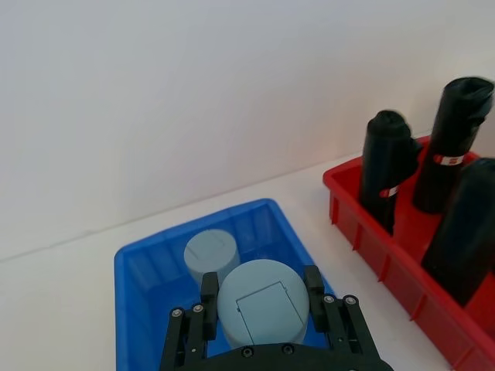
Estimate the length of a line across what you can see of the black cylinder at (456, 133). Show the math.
Physical span ≈ 15.8 cm
Endpoints: (434, 212), (473, 77)
Span in the image = sqrt((473 - 434)^2 + (212 - 77)^2) = 141 px
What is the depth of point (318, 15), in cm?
35.0
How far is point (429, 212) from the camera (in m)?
0.374
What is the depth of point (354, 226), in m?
0.337
